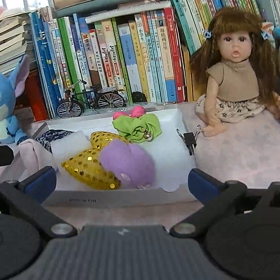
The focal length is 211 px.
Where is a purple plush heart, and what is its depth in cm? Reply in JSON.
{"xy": [129, 162], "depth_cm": 26.0}
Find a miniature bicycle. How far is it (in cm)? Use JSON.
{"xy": [90, 101], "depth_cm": 53.4}
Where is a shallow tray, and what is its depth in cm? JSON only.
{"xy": [115, 199], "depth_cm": 24.2}
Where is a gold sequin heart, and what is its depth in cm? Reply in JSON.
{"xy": [90, 166], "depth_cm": 27.2}
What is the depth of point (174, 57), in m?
0.46
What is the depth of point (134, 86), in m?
0.55
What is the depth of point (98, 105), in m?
0.53
